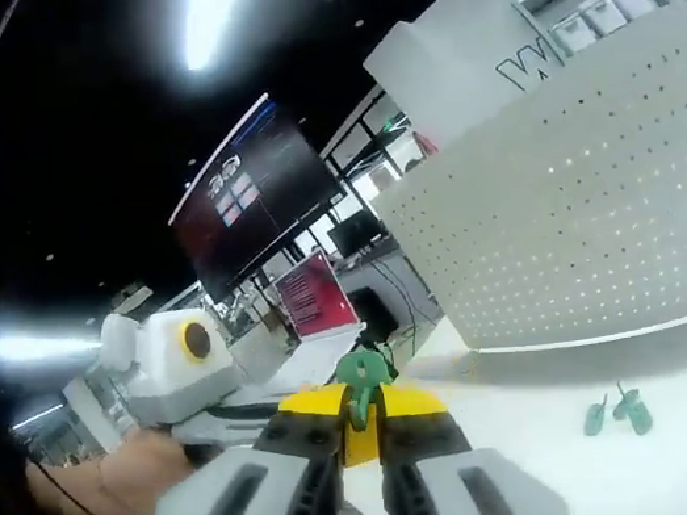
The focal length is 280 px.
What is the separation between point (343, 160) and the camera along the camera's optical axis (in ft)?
15.397

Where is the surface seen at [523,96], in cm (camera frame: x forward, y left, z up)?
(21.6, -19.2, 17.5)

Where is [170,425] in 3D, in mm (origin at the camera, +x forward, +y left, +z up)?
(113, 99, -94)

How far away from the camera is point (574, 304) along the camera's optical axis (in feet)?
0.957

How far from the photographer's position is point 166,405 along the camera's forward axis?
0.110 meters

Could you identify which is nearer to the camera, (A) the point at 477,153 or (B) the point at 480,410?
(A) the point at 477,153

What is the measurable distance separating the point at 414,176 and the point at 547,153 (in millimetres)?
199

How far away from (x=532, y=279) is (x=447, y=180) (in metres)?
0.189

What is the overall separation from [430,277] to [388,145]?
12.667 ft

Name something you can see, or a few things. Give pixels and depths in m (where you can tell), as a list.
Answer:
- dark wall screen (250, 195): 0.713 m
- red sign (313, 293): 0.843 m
- plate (593, 209): 0.219 m
- green hook (364, 369)

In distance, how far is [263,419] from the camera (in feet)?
0.430

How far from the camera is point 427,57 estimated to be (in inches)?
85.41

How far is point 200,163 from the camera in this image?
282.5cm

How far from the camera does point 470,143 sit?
298mm

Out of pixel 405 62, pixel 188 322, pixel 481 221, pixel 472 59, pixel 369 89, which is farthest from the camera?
pixel 369 89

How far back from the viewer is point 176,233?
0.858 m

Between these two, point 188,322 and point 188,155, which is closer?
point 188,322

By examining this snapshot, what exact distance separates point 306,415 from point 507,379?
44.8cm
